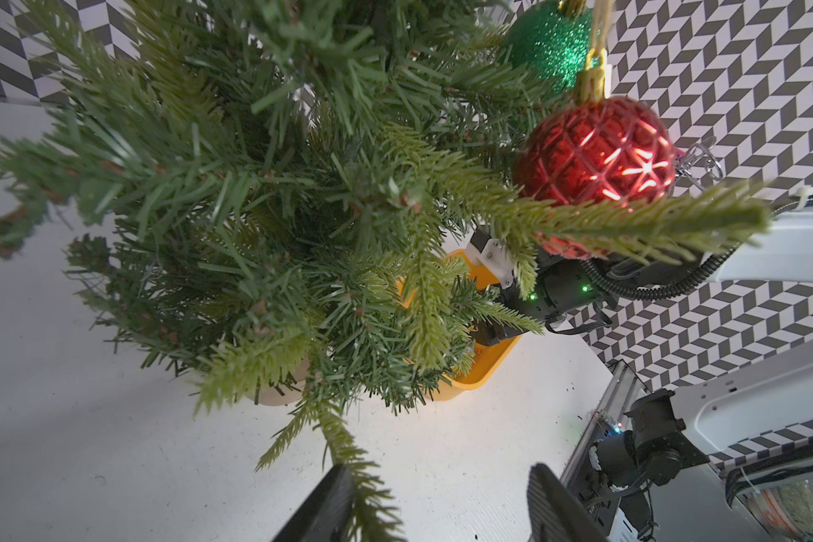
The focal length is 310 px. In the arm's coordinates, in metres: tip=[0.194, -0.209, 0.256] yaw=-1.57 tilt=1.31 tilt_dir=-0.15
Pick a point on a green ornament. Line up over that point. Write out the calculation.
Green ornament: at (546, 39)
Where the gripper would land: below the image
Error right in the image ≈ 0.015 m
Error up in the image ≈ 0.151 m
Image right, in the arm's axes = (cos(yaw), sin(yaw)) = (cos(-1.57), sin(-1.57)) = (0.001, -1.000)
Image up, in the arm's axes = (-sin(yaw), cos(yaw)) = (1.000, 0.001)
Move = error right · image right + error up · image up = 0.015 · (0.001, -1.000) + 0.151 · (1.000, 0.001) = (0.151, -0.015) m
Goal = tip + move = (0.194, -0.209) + (0.151, -0.015) = (0.345, -0.224) m
Length of the move = √(0.151² + (-0.015)²) = 0.152 m
Lined up to begin with (within 0.02 m)? 0.152 ≥ 0.02, so no
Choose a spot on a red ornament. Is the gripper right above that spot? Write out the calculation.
Red ornament: at (596, 154)
Where the gripper would land: below the image
Error right in the image ≈ 0.021 m
Error up in the image ≈ 0.069 m
Image right, in the arm's axes = (cos(yaw), sin(yaw)) = (cos(-1.57), sin(-1.57)) = (0.001, -1.000)
Image up, in the arm's axes = (-sin(yaw), cos(yaw)) = (1.000, 0.001)
Move = error right · image right + error up · image up = 0.021 · (0.001, -1.000) + 0.069 · (1.000, 0.001) = (0.069, -0.021) m
Goal = tip + move = (0.194, -0.209) + (0.069, -0.021) = (0.263, -0.230) m
Length of the move = √(0.069² + (-0.021)²) = 0.072 m
Lined up (within 0.02 m)? 0.072 ≥ 0.02, so no
